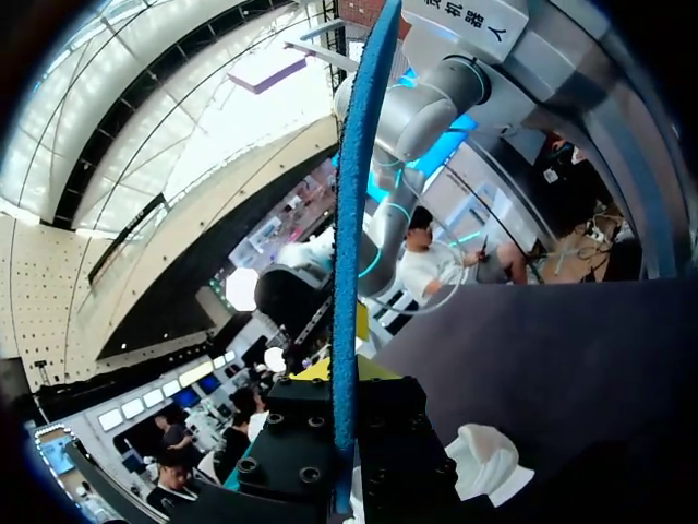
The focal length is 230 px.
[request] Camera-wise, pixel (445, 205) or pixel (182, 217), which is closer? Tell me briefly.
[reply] Pixel (445, 205) and pixel (182, 217) differ in depth, and the closer of them is pixel (445, 205).
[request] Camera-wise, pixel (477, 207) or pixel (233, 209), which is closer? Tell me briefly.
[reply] Pixel (477, 207) and pixel (233, 209) differ in depth, and the closer of them is pixel (477, 207).
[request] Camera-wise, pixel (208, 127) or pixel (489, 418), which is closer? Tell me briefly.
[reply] Pixel (208, 127) and pixel (489, 418) differ in depth, and the closer of them is pixel (489, 418).
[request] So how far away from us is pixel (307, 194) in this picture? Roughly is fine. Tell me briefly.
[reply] Measured from the camera, pixel (307, 194) is 5.9 m away.
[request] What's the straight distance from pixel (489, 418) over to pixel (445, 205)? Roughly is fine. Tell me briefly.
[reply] Pixel (489, 418) and pixel (445, 205) sit about 3.9 m from each other.
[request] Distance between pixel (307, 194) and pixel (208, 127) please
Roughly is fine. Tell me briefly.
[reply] Taking depth into account, pixel (307, 194) and pixel (208, 127) are 3.2 m apart.
